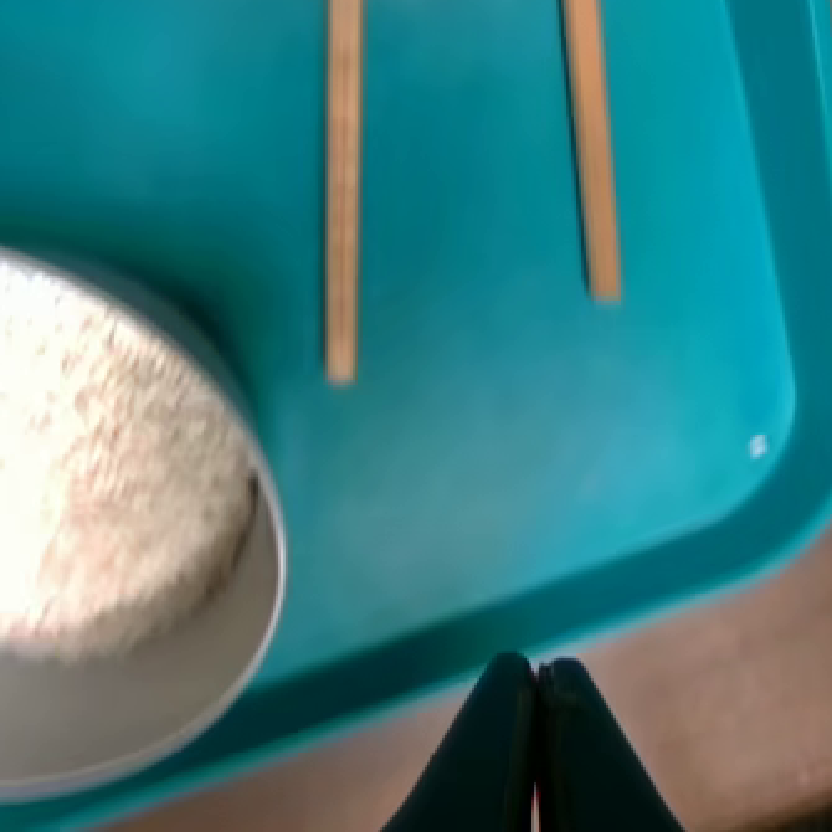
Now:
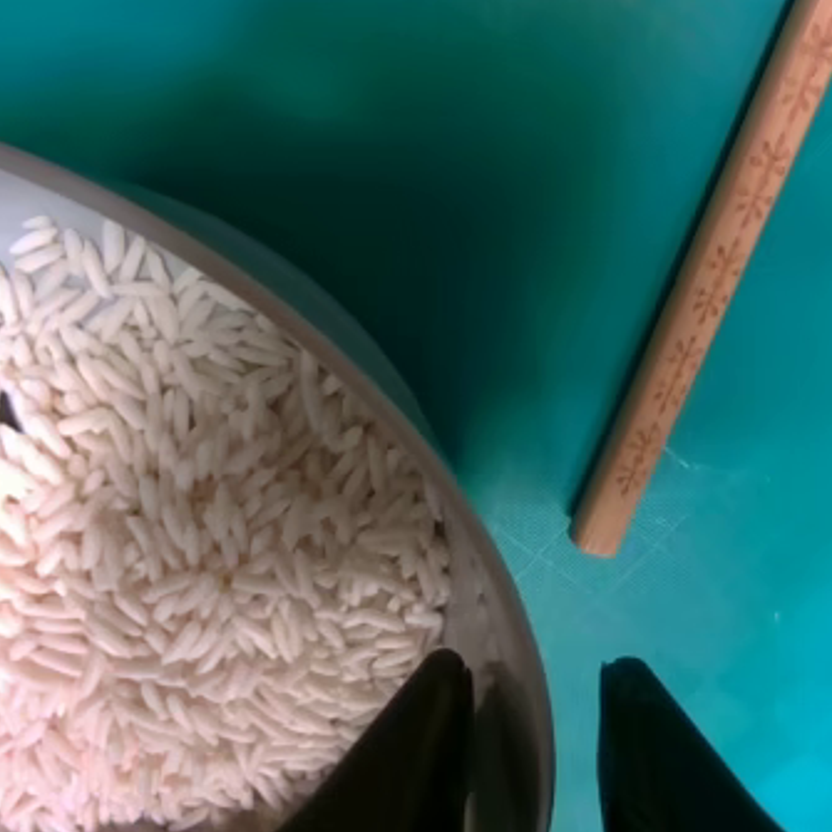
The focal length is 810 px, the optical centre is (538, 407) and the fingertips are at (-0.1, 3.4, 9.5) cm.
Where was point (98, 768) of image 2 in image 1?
[76, 573]
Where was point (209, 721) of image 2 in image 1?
[129, 528]
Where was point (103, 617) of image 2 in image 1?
[51, 483]
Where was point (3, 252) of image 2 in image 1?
out of view
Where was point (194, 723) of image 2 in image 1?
[121, 531]
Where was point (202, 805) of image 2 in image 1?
[141, 582]
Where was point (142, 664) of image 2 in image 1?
[81, 504]
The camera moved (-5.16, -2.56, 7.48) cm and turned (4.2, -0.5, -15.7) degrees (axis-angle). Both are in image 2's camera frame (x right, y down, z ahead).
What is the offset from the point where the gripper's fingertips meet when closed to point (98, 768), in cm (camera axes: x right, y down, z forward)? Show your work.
In image 1: (76, 573)
Lens distortion: small
Corrected for the turn = (76, 573) rotated by (-4.2, 0.5, 15.7) degrees = (44, 502)
Shift in y = 502 - 768 = -266 px
Pixels from centre = 502 - 407 = 95 px
Depth = (focal length × move down - pixels from centre × move ahead) / shift = (810 × (-2.56) - 95 × 7.48) / (-266) = (-2073.6 - 710.6) / (-266) = -2784.2 / (-266) = 10.5 cm
Right of the camera = (x - centre x) × depth / focal length = (98 - 538) × 10.5 / 810 = -5.7 cm
Down from the camera = (y - centre y) × depth / focal length = (768 - 407) × 10.5 / 810 = 4.7 cm
From the fingertips = (right, down, depth) - fingertips = (-5.7, 4.7, 10.5) - (-0.1, 3.4, 9.5) = (-5.6, 1.3, 1.0) cm
Between the fingers? no
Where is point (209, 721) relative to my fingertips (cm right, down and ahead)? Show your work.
In image 1: (129, 528)
Lens distortion: small
Corrected for the turn = (129, 528) rotated by (-4.2, 0.5, 15.7) degrees = (109, 473)
Shift in y = 473 - 721 = -248 px
Pixels from centre = 473 - 407 = 66 px
Depth = (focal length × move down - pixels from centre × move ahead) / shift = (810 × (-2.56) - 66 × 7.48) / (-248) = (-2073.6 - 493.68) / (-248) = -2567.28 / (-248) = 10.4 cm
Right of the camera = (x - centre x) × depth / focal length = (209 - 538) × 10.4 / 810 = -4.2 cm
Down from the camera = (y - centre y) × depth / focal length = (721 - 407) × 10.4 / 810 = 4.0 cm
From the fingertips = (right, down, depth) - fingertips = (-4.2, 4.0, 10.4) - (-0.1, 3.4, 9.5) = (-4.1, 0.6, 0.9) cm
Between the fingers? maybe
